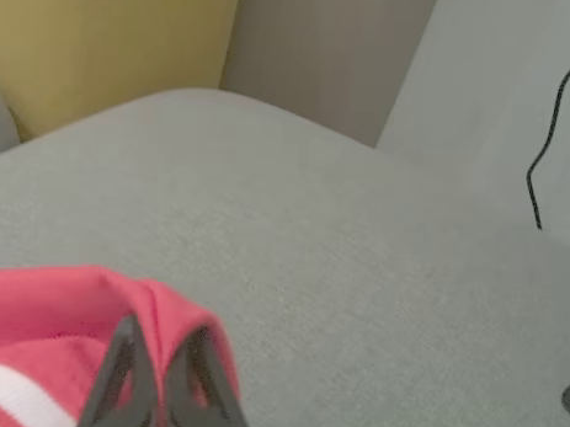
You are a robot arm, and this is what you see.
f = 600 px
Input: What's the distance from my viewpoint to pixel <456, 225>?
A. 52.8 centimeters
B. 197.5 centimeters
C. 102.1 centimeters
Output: A
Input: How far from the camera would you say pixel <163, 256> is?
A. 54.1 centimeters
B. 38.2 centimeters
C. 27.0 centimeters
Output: B
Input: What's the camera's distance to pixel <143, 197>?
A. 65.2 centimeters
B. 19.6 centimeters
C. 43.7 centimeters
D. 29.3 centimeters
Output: C
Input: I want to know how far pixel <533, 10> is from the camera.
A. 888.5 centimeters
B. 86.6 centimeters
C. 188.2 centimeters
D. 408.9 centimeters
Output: B
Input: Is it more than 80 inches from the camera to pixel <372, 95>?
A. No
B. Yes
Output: A
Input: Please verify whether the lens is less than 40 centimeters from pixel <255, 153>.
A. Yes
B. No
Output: B
